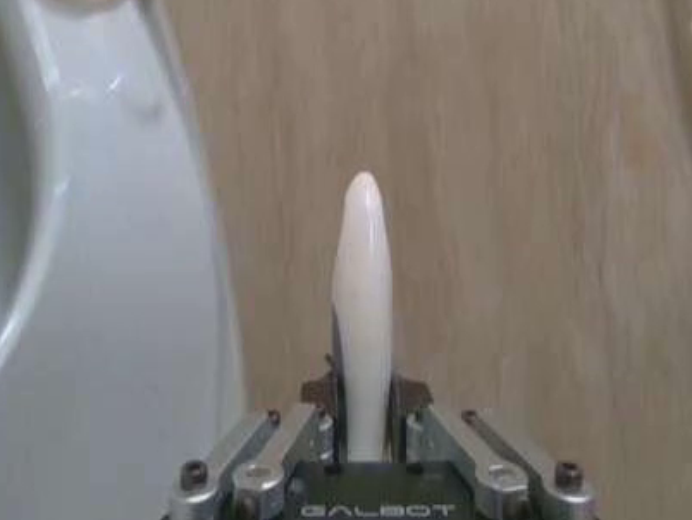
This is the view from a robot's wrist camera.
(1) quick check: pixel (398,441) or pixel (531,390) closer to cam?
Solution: Pixel (398,441)
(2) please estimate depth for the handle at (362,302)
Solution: 0.17m
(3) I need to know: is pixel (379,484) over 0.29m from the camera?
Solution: No
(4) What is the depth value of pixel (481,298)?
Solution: 0.46m
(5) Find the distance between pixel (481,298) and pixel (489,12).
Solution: 0.18m
